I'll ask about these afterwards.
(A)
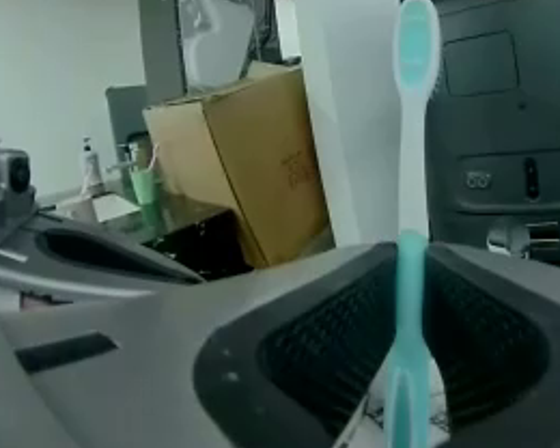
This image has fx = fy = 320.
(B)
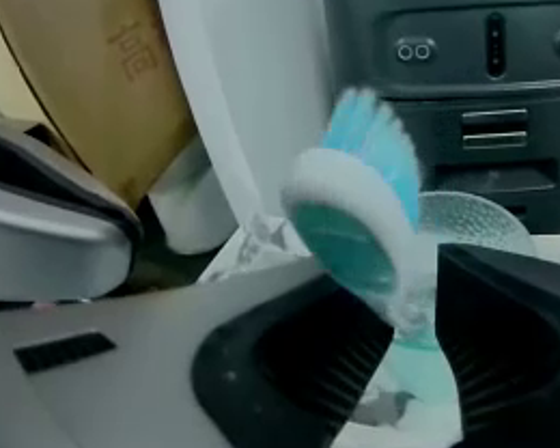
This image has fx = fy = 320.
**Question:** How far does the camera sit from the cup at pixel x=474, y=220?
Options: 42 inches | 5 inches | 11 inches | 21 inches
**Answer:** 5 inches

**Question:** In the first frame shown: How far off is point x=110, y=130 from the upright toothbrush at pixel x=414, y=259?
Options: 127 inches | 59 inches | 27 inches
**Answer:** 127 inches

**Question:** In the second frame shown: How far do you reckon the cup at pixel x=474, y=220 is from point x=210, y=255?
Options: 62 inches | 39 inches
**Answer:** 39 inches

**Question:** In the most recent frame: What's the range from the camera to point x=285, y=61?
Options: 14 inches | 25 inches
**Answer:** 25 inches

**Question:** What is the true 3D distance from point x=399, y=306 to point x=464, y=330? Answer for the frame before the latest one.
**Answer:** 1 inch

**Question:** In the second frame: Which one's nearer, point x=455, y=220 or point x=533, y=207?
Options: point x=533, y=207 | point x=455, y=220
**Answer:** point x=455, y=220

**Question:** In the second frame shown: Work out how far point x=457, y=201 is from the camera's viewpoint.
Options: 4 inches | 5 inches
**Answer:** 5 inches

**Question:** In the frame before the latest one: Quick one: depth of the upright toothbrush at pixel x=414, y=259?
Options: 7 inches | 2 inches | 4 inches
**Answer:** 4 inches

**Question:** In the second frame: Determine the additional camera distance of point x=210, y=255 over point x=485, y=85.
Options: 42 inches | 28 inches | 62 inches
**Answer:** 28 inches

